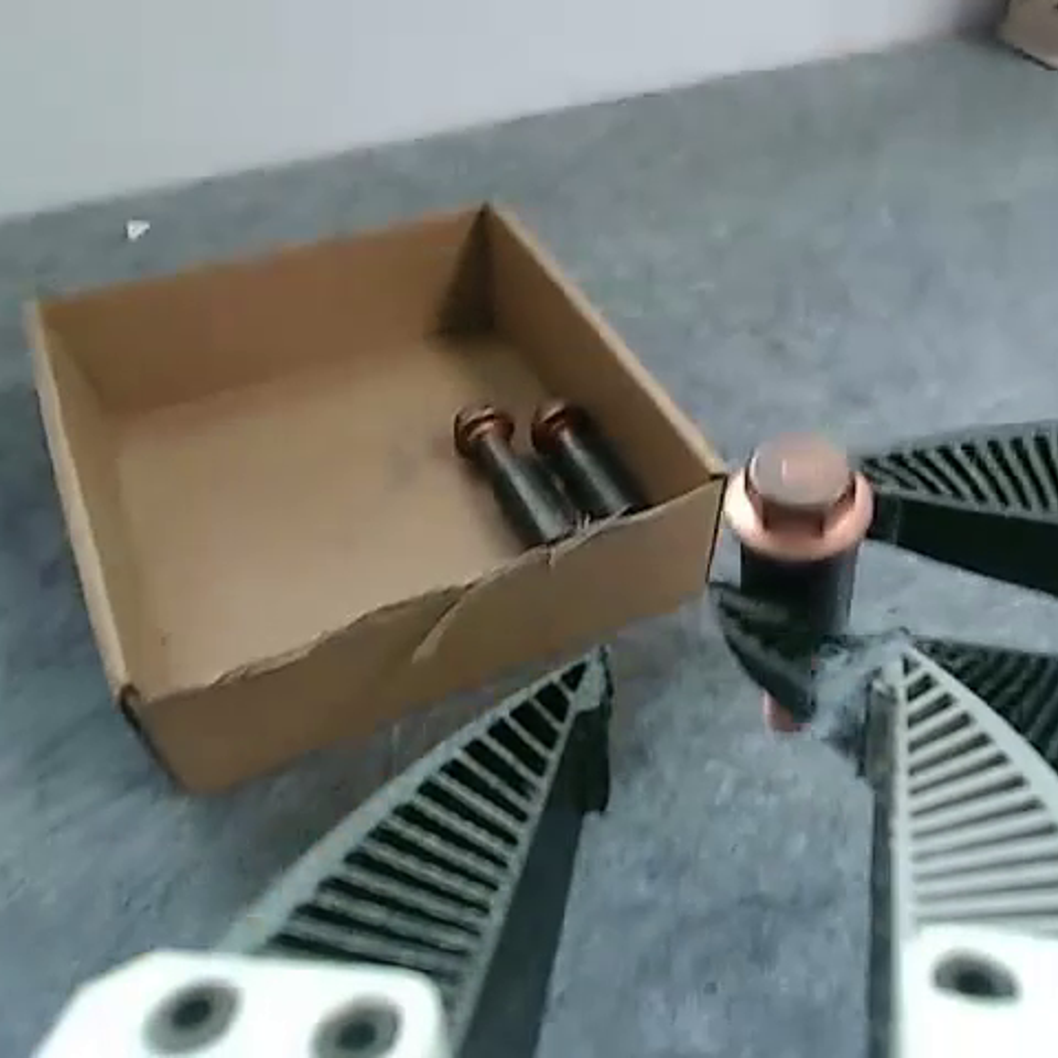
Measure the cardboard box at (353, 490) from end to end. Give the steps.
Physical size ≈ 15.2 cm
Edges: (78, 558), (677, 411)
Size in the image = √((677 - 78)² + (558 - 411)²) = 617 px
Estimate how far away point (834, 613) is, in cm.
15.4
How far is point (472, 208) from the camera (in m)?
0.345
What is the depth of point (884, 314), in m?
0.403
